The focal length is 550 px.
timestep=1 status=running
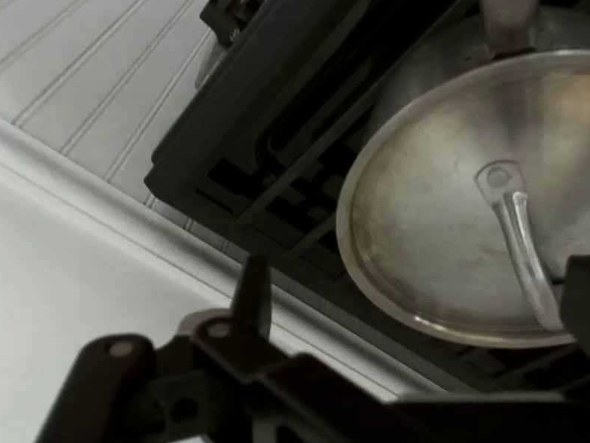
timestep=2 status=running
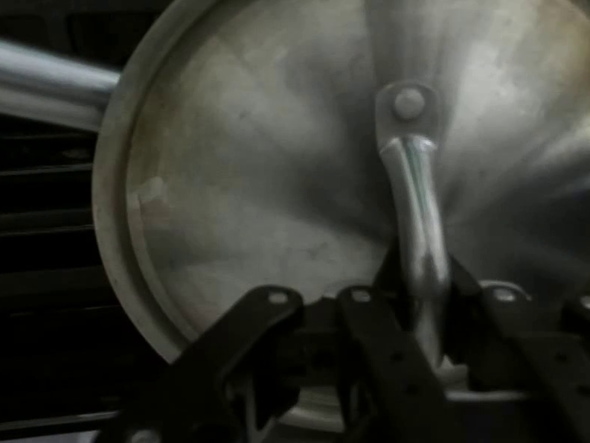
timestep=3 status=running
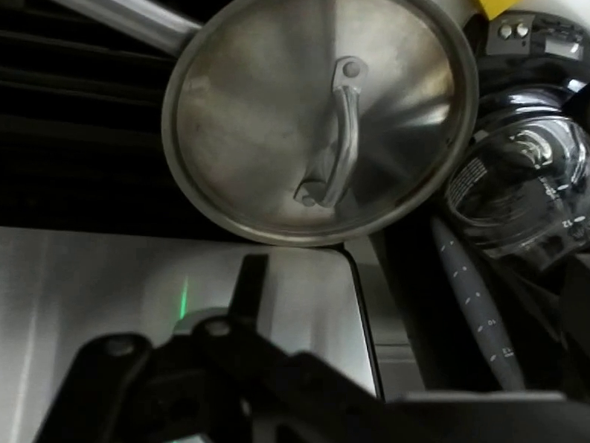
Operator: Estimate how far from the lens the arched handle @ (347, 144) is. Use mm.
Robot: 296 millimeters
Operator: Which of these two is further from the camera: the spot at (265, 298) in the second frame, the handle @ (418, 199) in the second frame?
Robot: the handle @ (418, 199) in the second frame
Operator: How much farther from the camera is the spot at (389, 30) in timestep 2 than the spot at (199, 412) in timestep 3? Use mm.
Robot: 31 millimeters
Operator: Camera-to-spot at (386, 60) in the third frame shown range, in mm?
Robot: 301 millimeters
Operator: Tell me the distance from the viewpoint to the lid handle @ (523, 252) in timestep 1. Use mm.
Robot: 222 millimeters
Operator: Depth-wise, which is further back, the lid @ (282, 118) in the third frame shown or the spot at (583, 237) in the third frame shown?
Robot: the spot at (583, 237) in the third frame shown
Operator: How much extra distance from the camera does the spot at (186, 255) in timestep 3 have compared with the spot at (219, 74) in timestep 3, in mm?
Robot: 73 millimeters
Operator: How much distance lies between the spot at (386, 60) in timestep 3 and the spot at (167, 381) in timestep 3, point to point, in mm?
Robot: 237 millimeters
